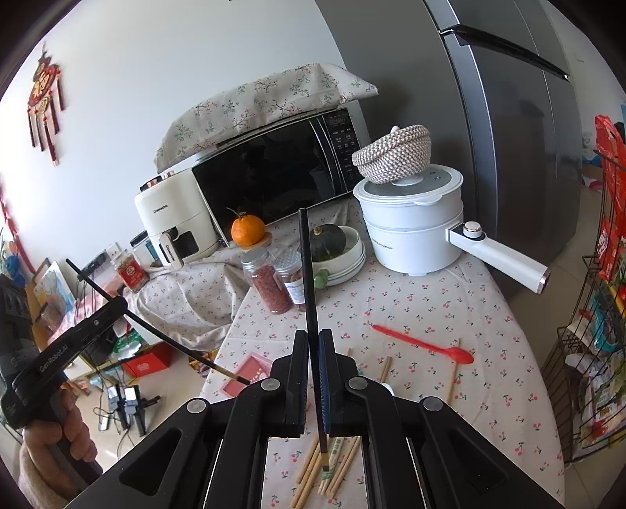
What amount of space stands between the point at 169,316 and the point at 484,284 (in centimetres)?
89.0

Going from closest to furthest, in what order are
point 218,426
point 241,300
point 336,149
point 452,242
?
point 218,426 < point 452,242 < point 336,149 < point 241,300

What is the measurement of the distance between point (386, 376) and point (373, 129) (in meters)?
0.860

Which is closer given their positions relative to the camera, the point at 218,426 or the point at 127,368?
the point at 218,426

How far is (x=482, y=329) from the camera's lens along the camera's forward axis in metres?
0.322

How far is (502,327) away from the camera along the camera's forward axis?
0.996 ft

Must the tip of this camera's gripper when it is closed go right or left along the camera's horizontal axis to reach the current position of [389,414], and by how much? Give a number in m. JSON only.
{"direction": "right", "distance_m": 0.022}

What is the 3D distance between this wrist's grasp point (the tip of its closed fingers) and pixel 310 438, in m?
0.250

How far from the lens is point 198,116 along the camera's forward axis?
1.460 ft

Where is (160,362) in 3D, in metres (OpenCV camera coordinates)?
(-0.728, 0.412, 0.916)

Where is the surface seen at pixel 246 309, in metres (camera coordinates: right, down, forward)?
(-0.170, 0.084, 0.581)

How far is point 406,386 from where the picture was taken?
0.306 metres

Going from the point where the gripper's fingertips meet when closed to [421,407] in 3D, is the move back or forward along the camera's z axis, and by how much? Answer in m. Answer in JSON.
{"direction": "back", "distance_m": 0.064}

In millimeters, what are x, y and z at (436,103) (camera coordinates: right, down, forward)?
(299, -423, 423)

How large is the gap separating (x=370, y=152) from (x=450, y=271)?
11.35 inches

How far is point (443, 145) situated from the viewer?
0.494m

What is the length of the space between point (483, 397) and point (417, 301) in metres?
0.226

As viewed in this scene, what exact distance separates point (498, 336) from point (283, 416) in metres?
0.385

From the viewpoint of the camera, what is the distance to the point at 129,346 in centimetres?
74.2

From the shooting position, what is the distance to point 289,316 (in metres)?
0.512

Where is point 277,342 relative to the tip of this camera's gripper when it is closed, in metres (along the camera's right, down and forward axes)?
(-0.075, 0.096, 0.332)

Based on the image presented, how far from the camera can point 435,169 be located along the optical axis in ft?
1.467

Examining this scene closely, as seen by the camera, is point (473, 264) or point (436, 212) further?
point (473, 264)

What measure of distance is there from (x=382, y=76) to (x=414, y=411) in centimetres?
83.5

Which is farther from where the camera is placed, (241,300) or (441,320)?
(241,300)

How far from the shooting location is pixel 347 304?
0.485 meters

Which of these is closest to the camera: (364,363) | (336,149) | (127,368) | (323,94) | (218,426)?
(218,426)
